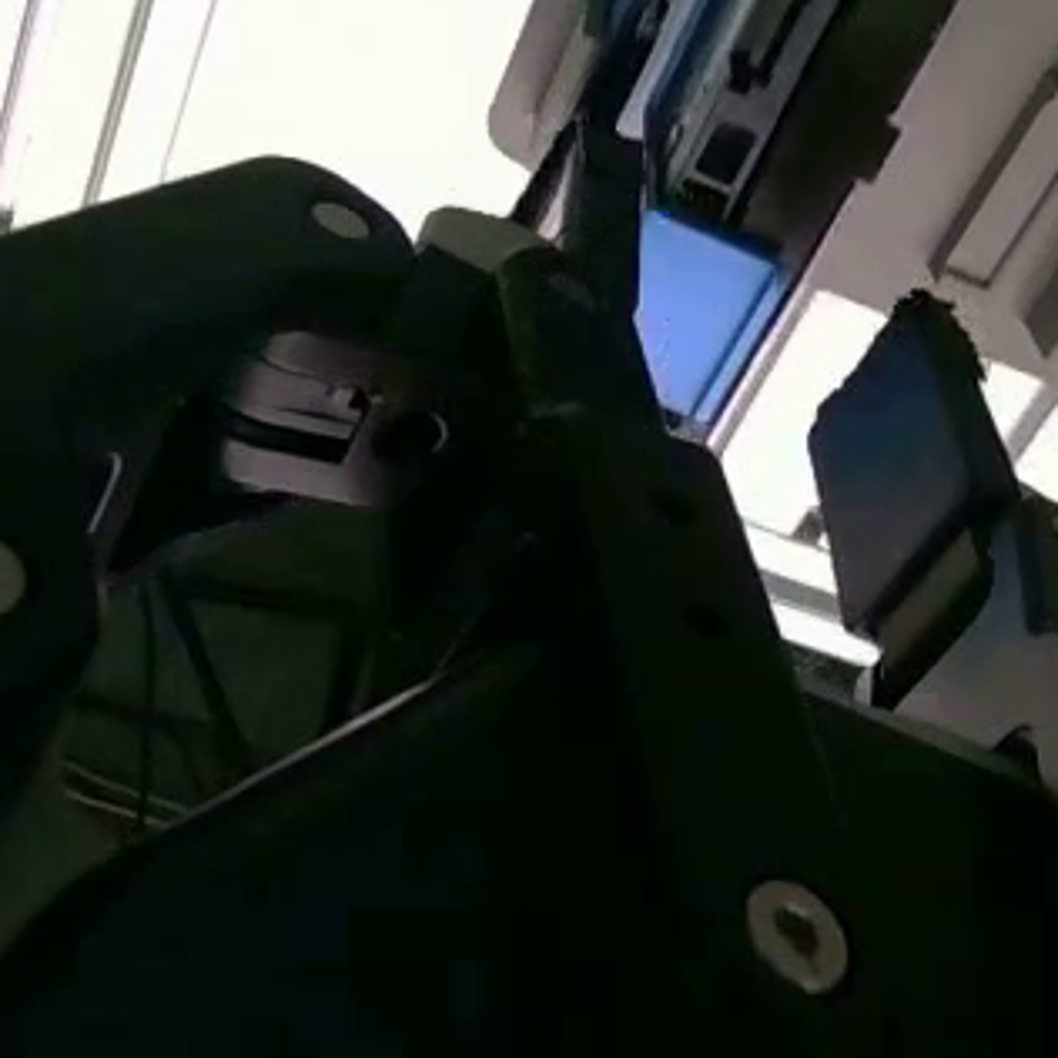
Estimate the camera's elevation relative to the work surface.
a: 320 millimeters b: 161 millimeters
a
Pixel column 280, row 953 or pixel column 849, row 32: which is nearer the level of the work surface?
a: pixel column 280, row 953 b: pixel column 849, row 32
b
